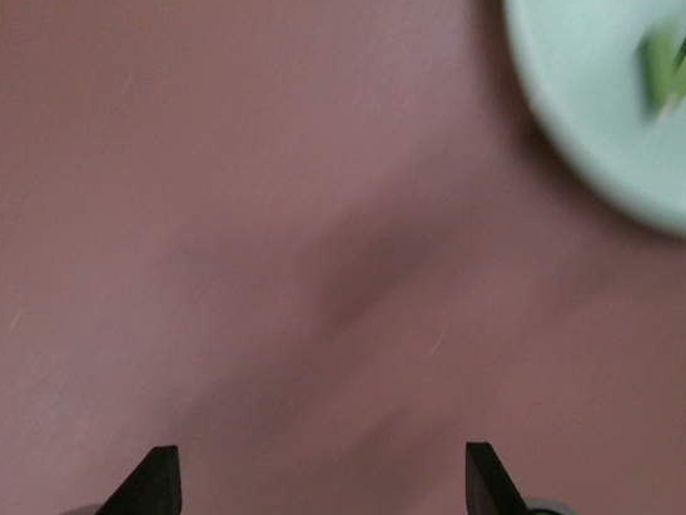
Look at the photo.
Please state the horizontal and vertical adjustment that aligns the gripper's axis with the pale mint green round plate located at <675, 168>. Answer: 13.9 centimeters right and 9.9 centimeters up
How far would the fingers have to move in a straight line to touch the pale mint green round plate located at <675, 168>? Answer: 17.5 centimeters
